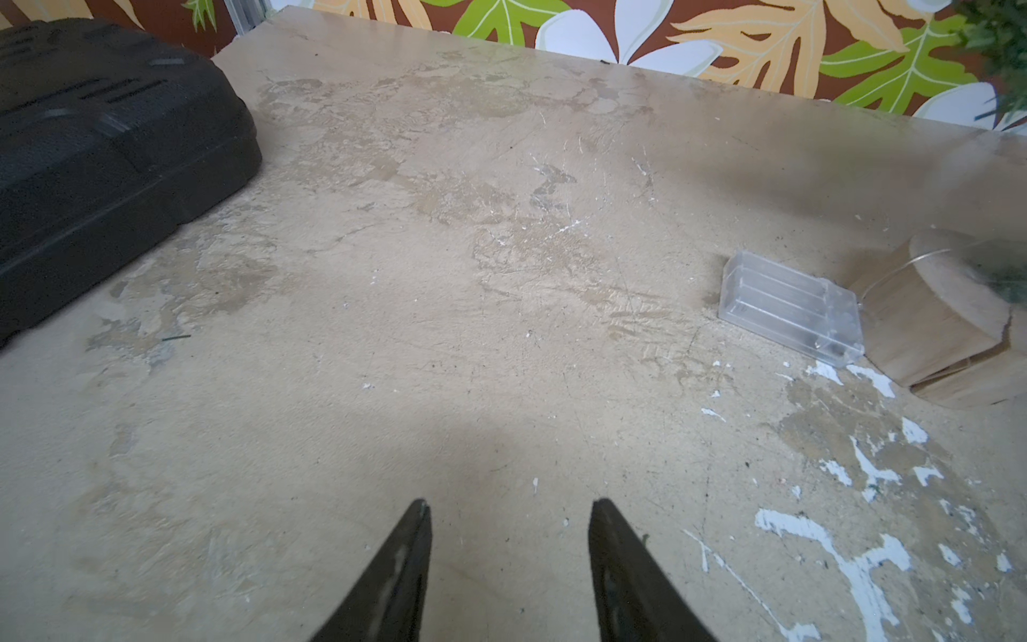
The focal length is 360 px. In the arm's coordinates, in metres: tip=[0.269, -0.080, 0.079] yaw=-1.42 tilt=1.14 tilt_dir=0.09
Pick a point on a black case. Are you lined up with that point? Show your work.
Black case: at (130, 135)
Going straight down, the gripper lands at: (491, 557)
Offset right in the image ≈ -0.195 m
Offset up in the image ≈ 0.166 m
Image right, in the arm's axes = (cos(yaw), sin(yaw)) = (cos(-1.42), sin(-1.42)) = (0.150, -0.989)
Image up, in the arm's axes = (-sin(yaw), cos(yaw)) = (0.989, 0.150)
Move = offset right × image right + offset up × image up = -0.195 × (0.150, -0.989) + 0.166 × (0.989, 0.150) = (0.135, 0.218) m
Goal = tip + move = (0.269, -0.080) + (0.135, 0.218) = (0.404, 0.138) m
Length of the move = √(0.135² + 0.218²) = 0.256 m
Lined up (within 0.02 m)? 0.256 ≥ 0.02, so no
